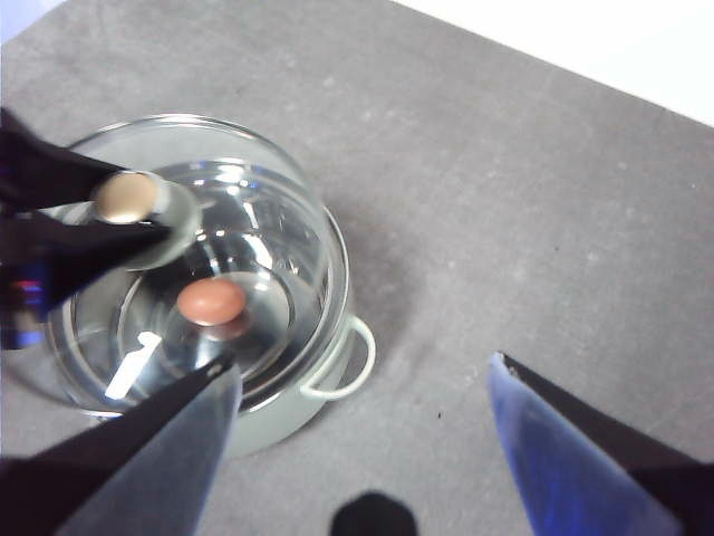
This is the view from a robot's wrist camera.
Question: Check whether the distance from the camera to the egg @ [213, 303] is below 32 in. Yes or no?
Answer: yes

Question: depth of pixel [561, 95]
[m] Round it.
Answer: 0.68 m

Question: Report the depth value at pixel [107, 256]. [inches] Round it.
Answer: 12 in

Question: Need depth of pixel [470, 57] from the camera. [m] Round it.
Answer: 0.72 m

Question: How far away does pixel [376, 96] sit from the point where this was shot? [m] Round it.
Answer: 0.68 m

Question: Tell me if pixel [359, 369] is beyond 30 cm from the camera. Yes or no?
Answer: yes

